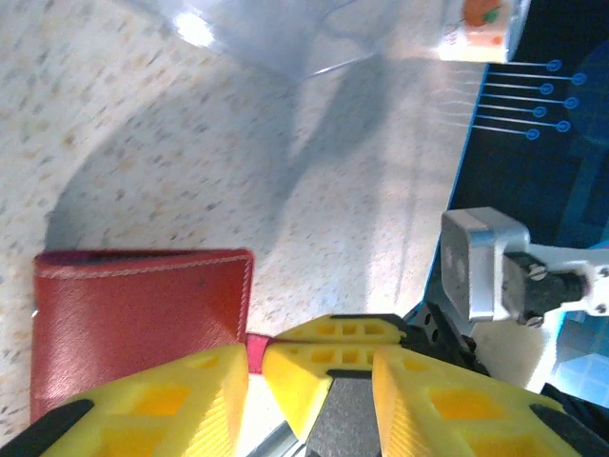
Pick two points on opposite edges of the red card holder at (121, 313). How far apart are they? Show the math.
Real size ≈ 8.0 cm
Edge pixels: (34, 335), (245, 334)
Size in the image = sqrt((245 - 34)^2 + (335 - 334)^2) = 211 px
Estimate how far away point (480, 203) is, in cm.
66.8
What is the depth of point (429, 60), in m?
0.365
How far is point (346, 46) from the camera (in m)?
0.233
